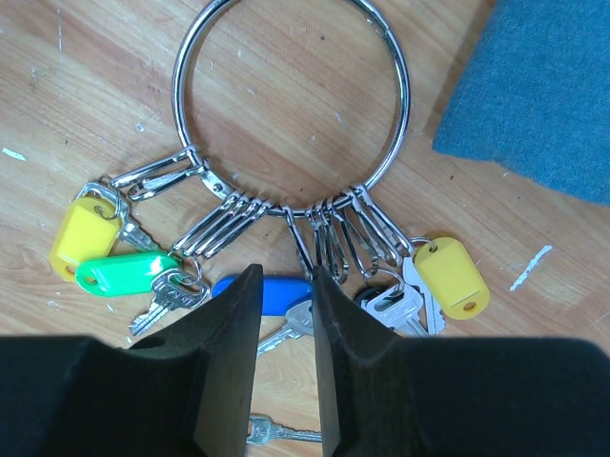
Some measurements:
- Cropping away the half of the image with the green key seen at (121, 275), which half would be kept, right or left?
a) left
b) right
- b) right
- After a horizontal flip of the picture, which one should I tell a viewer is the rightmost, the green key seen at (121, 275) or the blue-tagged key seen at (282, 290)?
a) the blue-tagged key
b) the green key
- b) the green key
